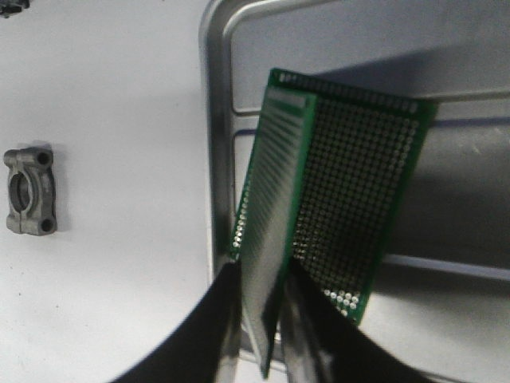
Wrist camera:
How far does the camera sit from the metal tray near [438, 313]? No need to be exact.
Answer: I'd estimate 0.13 metres.
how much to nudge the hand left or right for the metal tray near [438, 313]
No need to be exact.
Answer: It comes to 0.06 metres to the right.
